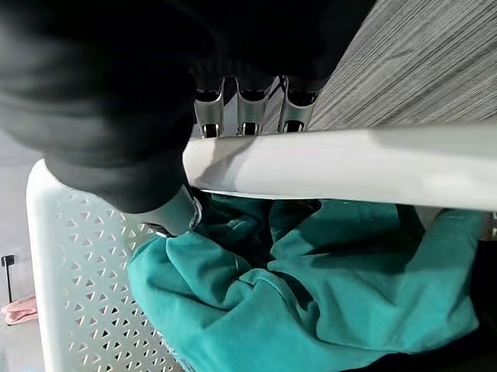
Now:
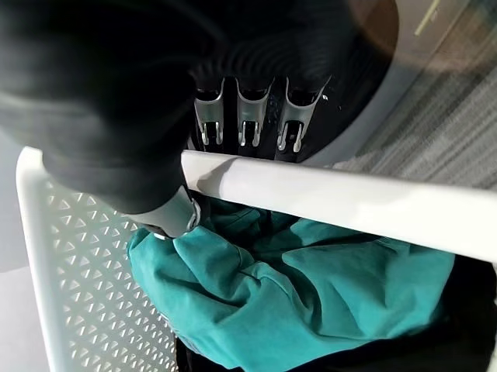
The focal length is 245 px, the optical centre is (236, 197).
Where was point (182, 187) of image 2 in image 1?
on the gripper
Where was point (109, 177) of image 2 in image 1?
on the gripper
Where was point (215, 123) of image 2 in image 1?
on the gripper
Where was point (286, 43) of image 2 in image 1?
on the gripper
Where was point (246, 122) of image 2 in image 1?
on the gripper
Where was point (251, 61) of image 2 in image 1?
on the gripper
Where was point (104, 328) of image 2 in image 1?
out of view
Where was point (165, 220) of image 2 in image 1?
on the gripper
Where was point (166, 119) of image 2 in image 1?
on the gripper
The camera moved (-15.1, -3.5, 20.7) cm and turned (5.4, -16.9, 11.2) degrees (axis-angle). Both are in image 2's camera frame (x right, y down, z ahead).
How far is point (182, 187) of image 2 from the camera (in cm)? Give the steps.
Match in image 1: it moves with the camera, so can't triangulate
Estimated depth ≈ 9.0 cm
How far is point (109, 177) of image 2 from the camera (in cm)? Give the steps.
Match in image 1: it moves with the camera, so can't triangulate
Estimated depth ≈ 6.5 cm
